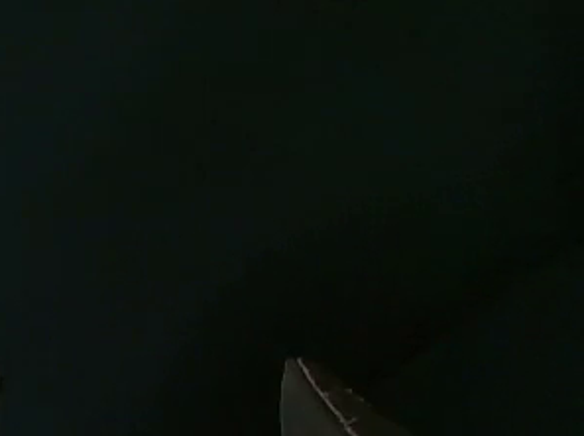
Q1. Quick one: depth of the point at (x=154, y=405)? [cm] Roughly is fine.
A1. about 30 cm

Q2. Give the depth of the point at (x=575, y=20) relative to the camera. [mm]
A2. about 287 mm

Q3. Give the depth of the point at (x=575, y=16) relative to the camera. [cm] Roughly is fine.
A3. about 29 cm

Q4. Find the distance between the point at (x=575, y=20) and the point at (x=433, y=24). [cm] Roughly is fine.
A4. about 5 cm

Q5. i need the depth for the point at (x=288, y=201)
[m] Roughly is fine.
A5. about 0.29 m

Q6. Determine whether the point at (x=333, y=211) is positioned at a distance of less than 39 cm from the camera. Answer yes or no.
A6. yes

